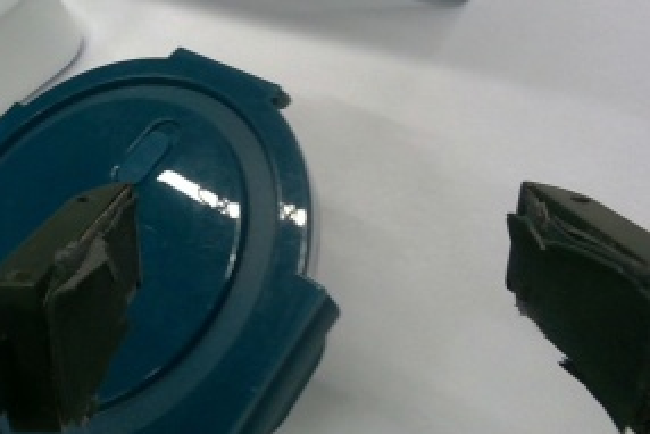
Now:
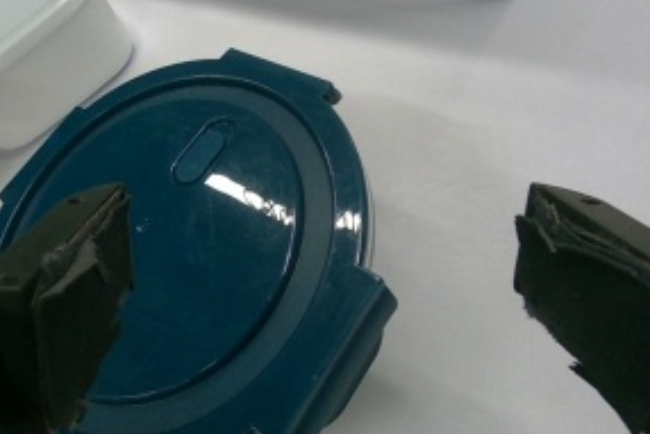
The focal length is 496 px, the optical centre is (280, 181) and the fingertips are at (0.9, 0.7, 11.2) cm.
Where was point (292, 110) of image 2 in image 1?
[239, 113]
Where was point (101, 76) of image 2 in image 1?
[45, 70]
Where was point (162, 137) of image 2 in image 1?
[105, 137]
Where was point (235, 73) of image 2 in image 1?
[182, 74]
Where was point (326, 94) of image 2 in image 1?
[274, 97]
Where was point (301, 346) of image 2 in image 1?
[240, 356]
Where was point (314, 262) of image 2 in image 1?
[257, 268]
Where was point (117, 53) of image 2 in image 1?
[63, 46]
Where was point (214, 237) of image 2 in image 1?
[156, 242]
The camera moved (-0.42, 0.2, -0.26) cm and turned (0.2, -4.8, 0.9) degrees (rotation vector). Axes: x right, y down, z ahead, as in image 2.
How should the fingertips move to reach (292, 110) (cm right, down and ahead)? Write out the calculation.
Match in image 1: (239, 113)
Lens distortion: small
Without the rotation = (239, 113) rotated by (-0.2, 4.8, -0.9) degrees = (280, 115)
Disparity in x = 280 - 292 = -12 px
Pixels from centre = 280 - 280 = 0 px
Depth = (focal length × move right - pixels from centre × move ahead) / disparity = (496 × (-0.42) - 0 × (-0.26)) / (-12) = (-208.32 - 0) / (-12) = -208.32 / (-12) = 17.4 cm
Right of the camera = (x - centre x) × depth / focal length = (292 - 280) × 17.4 / 496 = 0.4 cm
Down from the camera = (y - centre y) × depth / focal length = (110 - 181) × 17.4 / 496 = -2.5 cm
From the fingertips = (right, down, depth) - fingertips = (0.4, -2.5, 17.4) - (0.9, 0.7, 11.2) = (-0.5, -3.2, 6.2) cm
Between the fingers? no
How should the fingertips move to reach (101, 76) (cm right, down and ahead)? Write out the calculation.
Match in image 1: (45, 70)
Lens distortion: small
Without the rotation = (45, 70) rotated by (-0.2, 4.8, -0.9) degrees = (93, 79)
Disparity in x = 93 - 101 = -8 px, too small to triangulate
Depth by eye ≈ 31.4 cm
Right of the camera = (x - centre x) × depth / focal length = (101 - 280) × 31.4 / 496 = -11.3 cm
Down from the camera = (y - centre y) × depth / focal length = (76 - 181) × 31.4 / 496 = -6.6 cm
From the fingertips = (right, down, depth) - fingertips = (-11.3, -6.6, 31.4) - (0.9, 0.7, 11.2) = (-12.2, -7.3, 20.2) cm
Between the fingers? no
